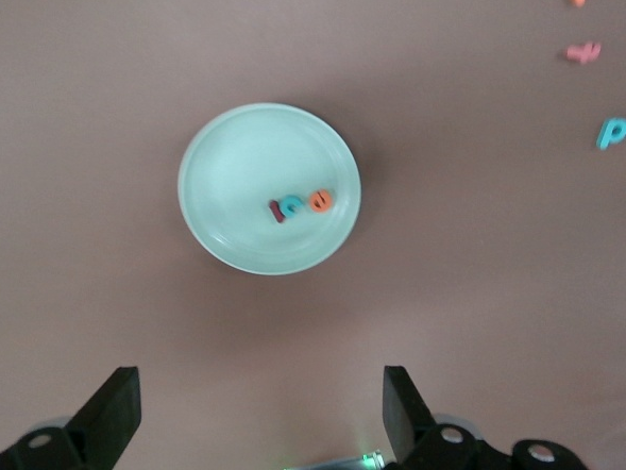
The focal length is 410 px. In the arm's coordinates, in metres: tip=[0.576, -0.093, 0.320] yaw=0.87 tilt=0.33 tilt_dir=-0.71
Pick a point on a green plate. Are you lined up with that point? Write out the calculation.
Green plate: pixel (260, 153)
Where the gripper would land: (279, 157)
Error right in the image ≈ -0.020 m
Error up in the image ≈ 0.004 m
Image right, in the arm's axes = (cos(yaw), sin(yaw)) = (cos(0.87), sin(0.87)) = (0.645, 0.764)
Image up, in the arm's axes = (-sin(yaw), cos(yaw)) = (-0.764, 0.645)
Move = error right × image right + error up × image up = -0.020 × (0.645, 0.764) + 0.004 × (-0.764, 0.645) = (-0.016, -0.013) m
Target = tip + move = (0.576, -0.093) + (-0.016, -0.013) = (0.560, -0.106) m
Length of the move = √((-0.016)² + (-0.013)²) = 0.021 m
Lined up (within 0.02 m)? 0.021 ≥ 0.02, so no
